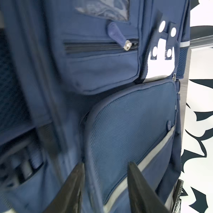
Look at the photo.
how far do the fingers have to go forward to get to the shiny silver strip located at (153, 153)
Answer:
8 centimeters
Camera view: the shiny silver strip located at (153, 153) left or right of the gripper?
Answer:
right
